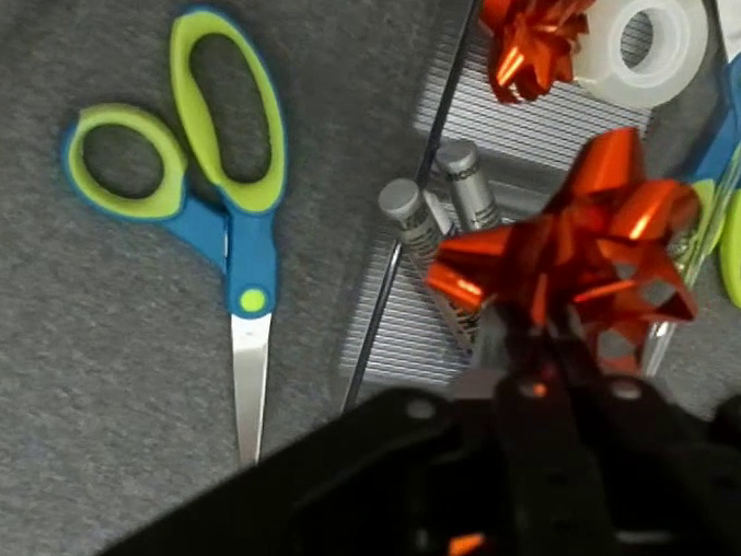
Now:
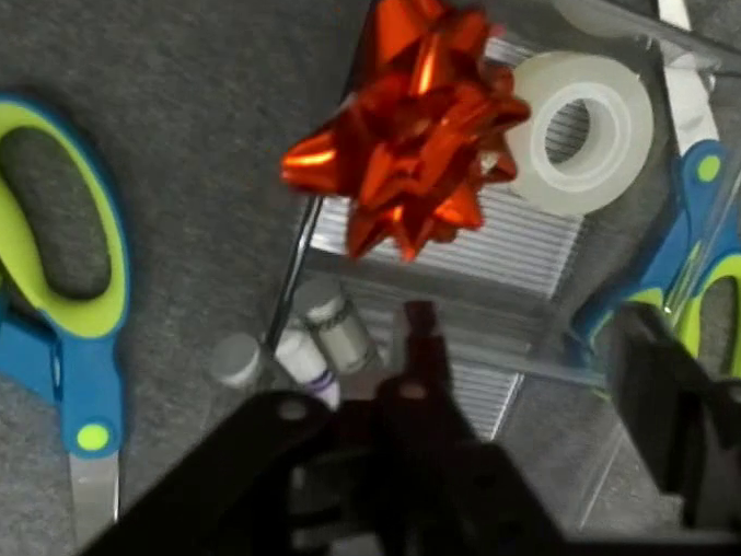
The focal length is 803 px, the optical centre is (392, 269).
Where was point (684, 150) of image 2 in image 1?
[731, 57]
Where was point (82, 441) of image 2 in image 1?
[244, 303]
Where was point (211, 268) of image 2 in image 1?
[347, 159]
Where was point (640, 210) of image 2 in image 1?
[695, 113]
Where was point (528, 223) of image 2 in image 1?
[607, 116]
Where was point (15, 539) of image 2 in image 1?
[183, 394]
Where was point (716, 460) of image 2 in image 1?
on the gripper
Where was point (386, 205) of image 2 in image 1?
[509, 82]
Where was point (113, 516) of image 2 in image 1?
[263, 375]
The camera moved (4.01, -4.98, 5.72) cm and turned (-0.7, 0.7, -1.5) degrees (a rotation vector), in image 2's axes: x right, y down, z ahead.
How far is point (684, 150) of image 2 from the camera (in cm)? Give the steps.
In image 1: (731, 57)
Lens distortion: small
With the camera's turn undone = (731, 57) rotated by (0.7, -0.7, 1.5) degrees = (726, 56)
Shift in y = 56 - 150 = -94 px
Pixels from centre = 56 - 269 = -213 px
Depth = (focal length * move down - pixels from centre * move ahead) / shift = (803 * (-4.98) - (-213) * 5.72) / (-94) = (-3998.94 - (-1218.36)) / (-94) = -2780.58 / (-94) = 29.6 cm
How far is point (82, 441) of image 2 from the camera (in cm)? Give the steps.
In image 1: (244, 303)
Lens distortion: small
With the camera's turn undone = (244, 303) rotated by (0.7, -0.7, 1.5) degrees = (233, 289)
Shift in y = 289 - 441 = -152 px
Pixels from centre = 289 - 269 = 20 px
Depth = (focal length * move down - pixels from centre * move ahead) / shift = (803 * (-4.98) - 20 * 5.72) / (-152) = (-3998.94 - 114.4) / (-152) = -4113.34 / (-152) = 27.1 cm
